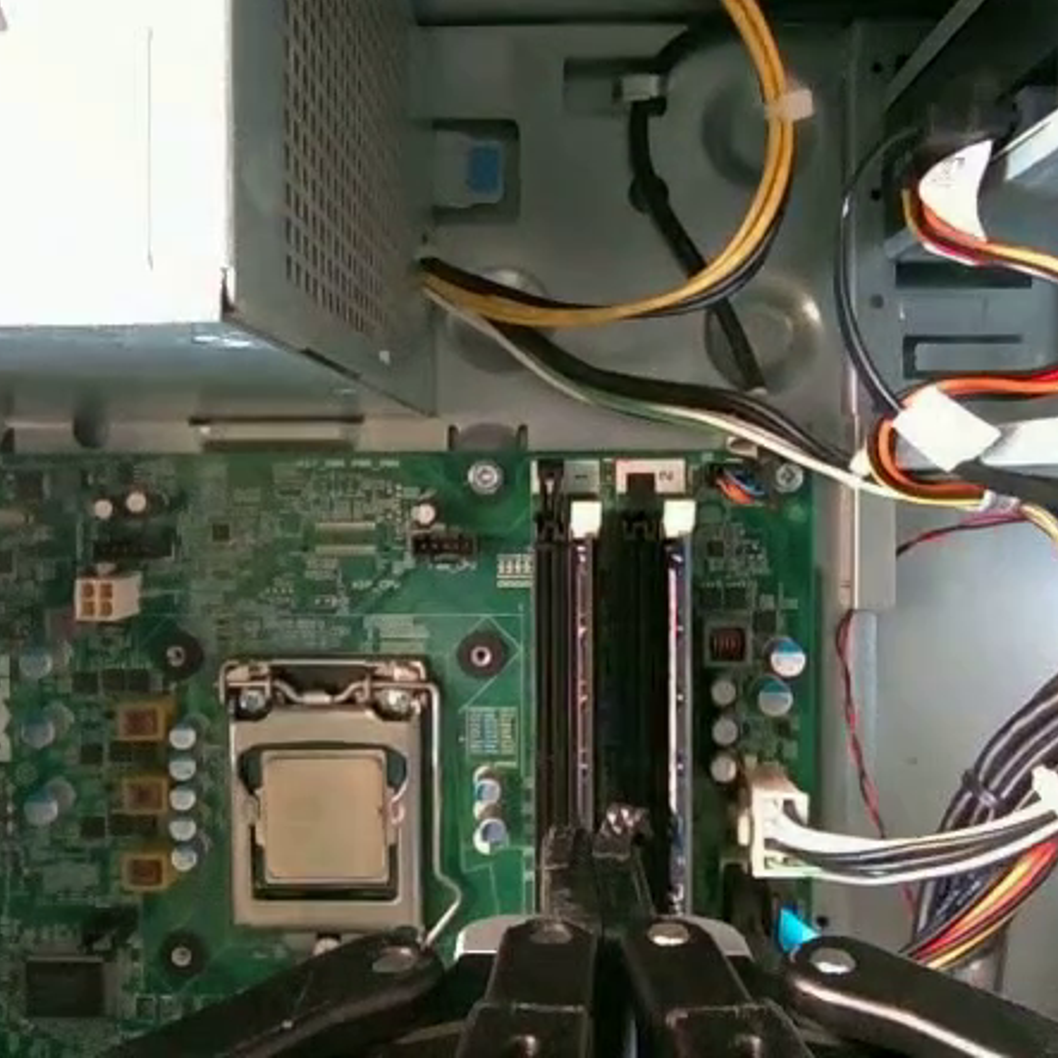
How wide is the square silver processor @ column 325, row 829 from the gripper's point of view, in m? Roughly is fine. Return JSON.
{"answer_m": 0.03}
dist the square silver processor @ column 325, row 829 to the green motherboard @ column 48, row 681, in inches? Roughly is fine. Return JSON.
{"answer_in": 3}
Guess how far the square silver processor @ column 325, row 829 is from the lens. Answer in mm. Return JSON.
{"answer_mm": 228}
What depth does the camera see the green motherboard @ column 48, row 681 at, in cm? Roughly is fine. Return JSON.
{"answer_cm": 23}
